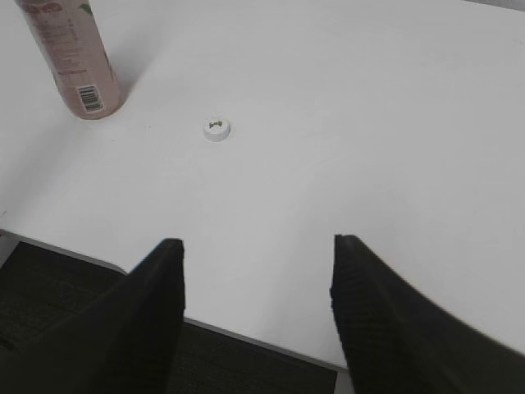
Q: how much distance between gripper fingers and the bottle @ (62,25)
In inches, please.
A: About 14.8 inches straight-line.
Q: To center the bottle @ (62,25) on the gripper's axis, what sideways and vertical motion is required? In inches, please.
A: Move 7.2 inches left and 1.9 inches up.
